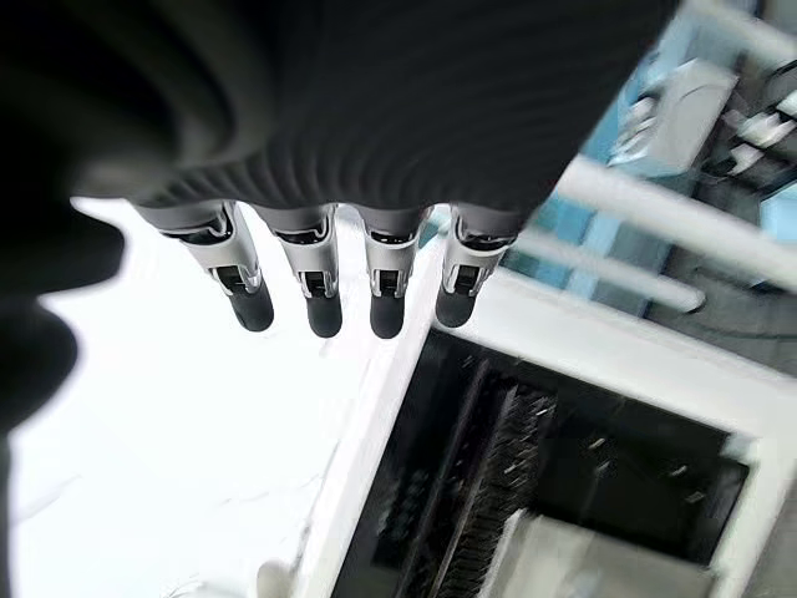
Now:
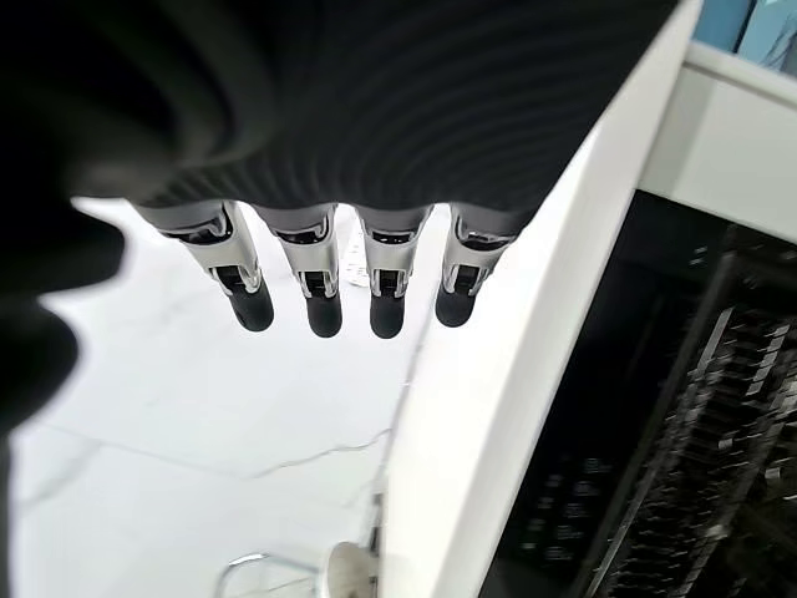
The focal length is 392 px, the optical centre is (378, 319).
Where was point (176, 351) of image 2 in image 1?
[142, 399]
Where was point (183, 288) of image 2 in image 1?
[155, 348]
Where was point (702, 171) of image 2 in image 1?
hidden
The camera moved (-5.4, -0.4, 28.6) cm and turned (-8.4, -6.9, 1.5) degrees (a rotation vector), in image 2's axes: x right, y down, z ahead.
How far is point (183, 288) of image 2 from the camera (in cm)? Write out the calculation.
Match in image 1: (155, 348)
Lens distortion: small
With the camera's turn undone = (155, 348) rotated by (8.4, 6.9, -1.5) degrees = (214, 295)
Disparity in x = 214 − 183 = 31 px
Pixels from centre = 214 − 378 = -164 px
Depth = (focal length × move right − pixels from centre × move ahead) / disparity = (392 × (-5.4) − (-164) × 28.6) / 31 = (-2116.8 − (-4690.4)) / 31 = 2573.6 / 31 = 83.0 cm
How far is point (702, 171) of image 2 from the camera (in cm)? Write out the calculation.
Match in image 1: hidden, so can't triangulate
Depth by eye ≈ 31.2 cm
